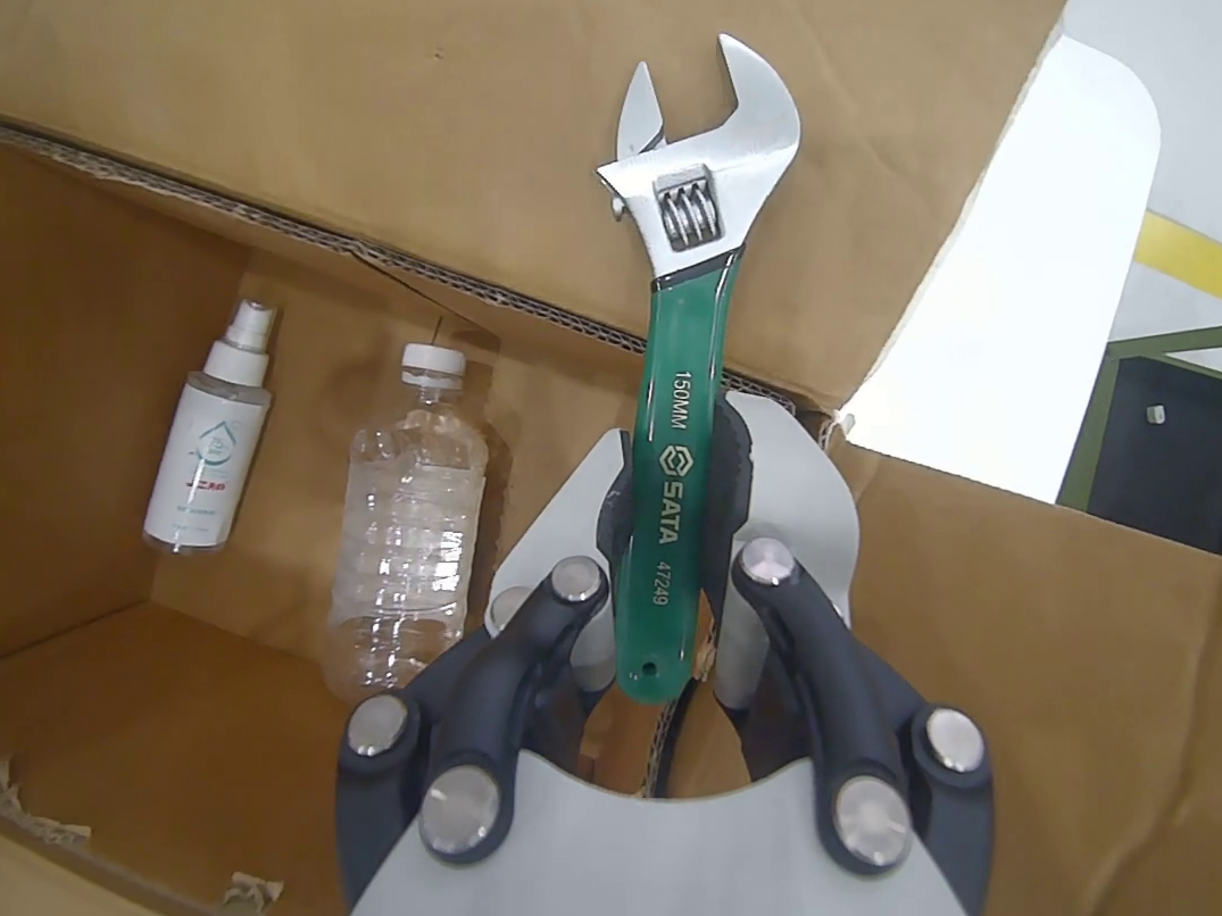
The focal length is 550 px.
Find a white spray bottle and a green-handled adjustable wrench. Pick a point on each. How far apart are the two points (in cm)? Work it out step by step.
White spray bottle: pixel (225, 400), depth ≈ 27.2 cm
Green-handled adjustable wrench: pixel (695, 197), depth ≈ 11.7 cm
Offset in the image plane ≈ 23.8 cm
Depth offset = 27.2 - 11.7 = 15.5 cm
Distance = √(offset in the image plane² + depth offset²) = √(23.8² + 15.5²) = 28.4 cm
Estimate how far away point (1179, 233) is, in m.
0.956
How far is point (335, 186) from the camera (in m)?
0.141
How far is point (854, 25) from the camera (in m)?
0.132
